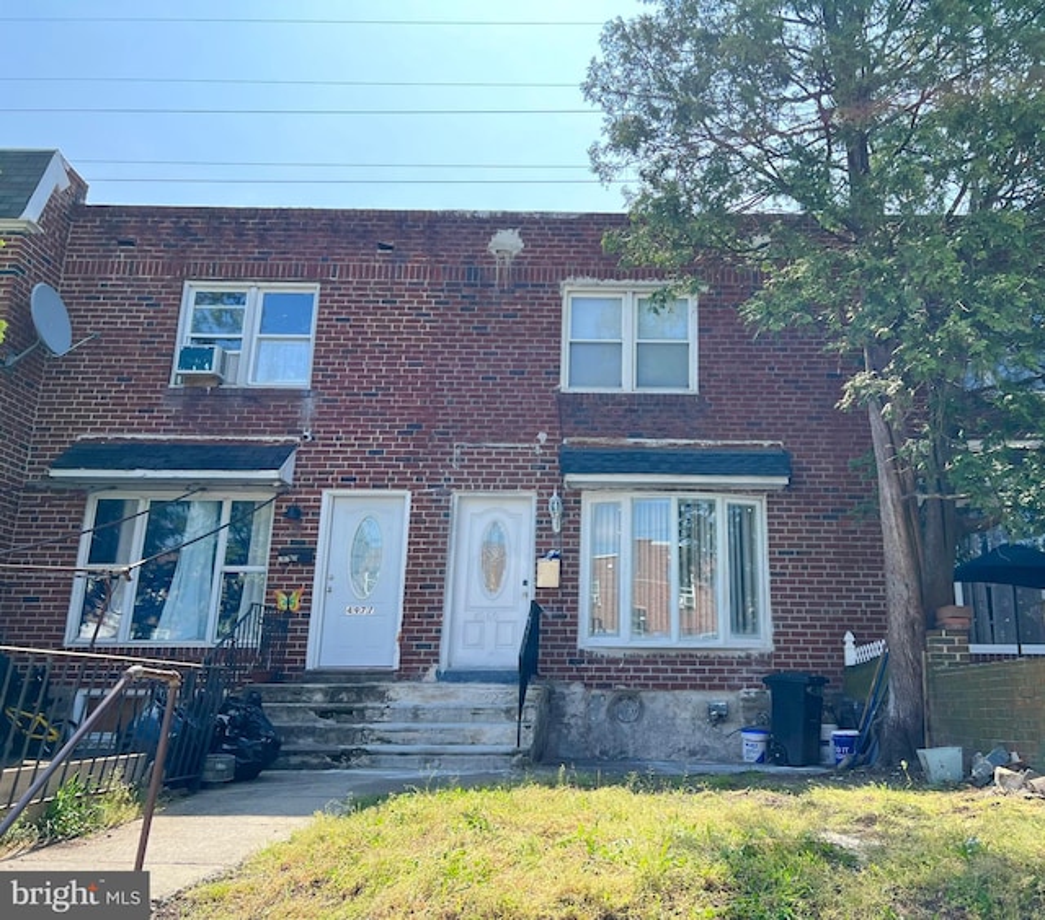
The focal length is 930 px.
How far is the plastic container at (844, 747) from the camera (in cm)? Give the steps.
Endpoints: (839, 729), (839, 766)
Physical span ≈ 35.7 cm
Apparent span = 766 - 729 = 37 px
Depth = focal length * physical span / apparent span = 930 * 35.7 / 37 = 897.3 cm
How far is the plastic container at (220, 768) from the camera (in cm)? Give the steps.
Endpoints: (203, 769), (235, 769)
Physical span ≈ 27.6 cm
Apparent span = 235 - 203 = 32 px
Depth = focal length * physical span / apparent span = 930 * 27.6 / 32 = 802.1 cm
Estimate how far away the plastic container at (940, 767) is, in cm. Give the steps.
Endpoints: (919, 763), (963, 763)
Physical span ≈ 35.8 cm
Apparent span = 963 - 919 = 44 px
Depth = focal length * physical span / apparent span = 930 * 35.8 / 44 = 756.7 cm
